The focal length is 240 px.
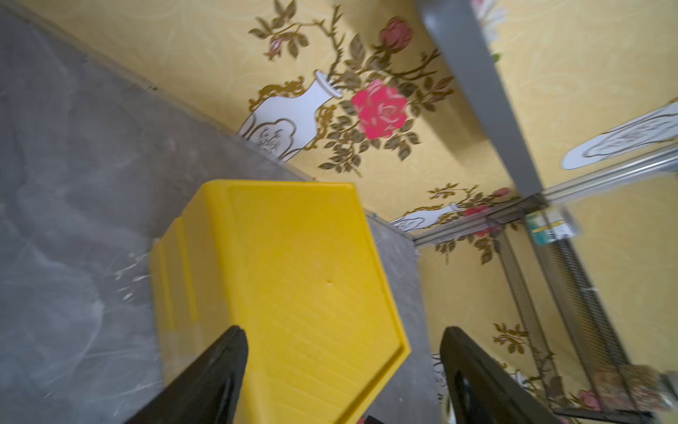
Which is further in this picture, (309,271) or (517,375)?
(517,375)

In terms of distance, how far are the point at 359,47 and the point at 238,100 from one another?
9.37 inches

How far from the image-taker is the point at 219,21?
33.9 cm

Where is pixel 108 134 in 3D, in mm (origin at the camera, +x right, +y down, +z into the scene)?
(-323, -92, 328)

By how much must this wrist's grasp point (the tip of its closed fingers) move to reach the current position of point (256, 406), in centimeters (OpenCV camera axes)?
(-5.2, 6.5, 5.0)

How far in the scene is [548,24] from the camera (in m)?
0.354

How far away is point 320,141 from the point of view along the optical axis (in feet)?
1.750

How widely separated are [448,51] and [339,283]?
230 millimetres

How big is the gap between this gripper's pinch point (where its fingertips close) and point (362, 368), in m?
0.153

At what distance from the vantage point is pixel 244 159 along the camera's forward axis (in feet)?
1.568

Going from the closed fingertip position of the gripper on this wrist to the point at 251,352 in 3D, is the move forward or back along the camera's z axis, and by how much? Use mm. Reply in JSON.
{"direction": "forward", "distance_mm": 61}

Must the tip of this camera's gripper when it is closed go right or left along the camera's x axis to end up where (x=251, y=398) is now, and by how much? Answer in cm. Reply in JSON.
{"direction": "left", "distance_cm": 5.5}

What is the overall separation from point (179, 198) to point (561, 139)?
0.785m

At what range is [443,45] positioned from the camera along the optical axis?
21.4cm

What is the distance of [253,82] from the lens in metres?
0.417

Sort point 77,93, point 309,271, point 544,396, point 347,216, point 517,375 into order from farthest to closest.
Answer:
point 517,375, point 544,396, point 77,93, point 347,216, point 309,271

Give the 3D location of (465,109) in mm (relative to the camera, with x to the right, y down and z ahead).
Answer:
(249, -180, 472)

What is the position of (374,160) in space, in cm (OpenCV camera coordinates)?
(8.3, -10.5, 58.5)

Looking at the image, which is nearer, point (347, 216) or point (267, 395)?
point (267, 395)

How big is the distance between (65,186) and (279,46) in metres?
0.325

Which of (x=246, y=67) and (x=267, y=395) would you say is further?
(x=246, y=67)

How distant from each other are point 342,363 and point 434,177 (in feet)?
1.790

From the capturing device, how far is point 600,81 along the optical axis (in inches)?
16.86

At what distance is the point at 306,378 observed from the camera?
177 millimetres

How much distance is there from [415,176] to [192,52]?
0.532 meters

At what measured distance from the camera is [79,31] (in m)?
0.345

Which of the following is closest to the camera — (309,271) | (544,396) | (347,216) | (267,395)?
(267,395)
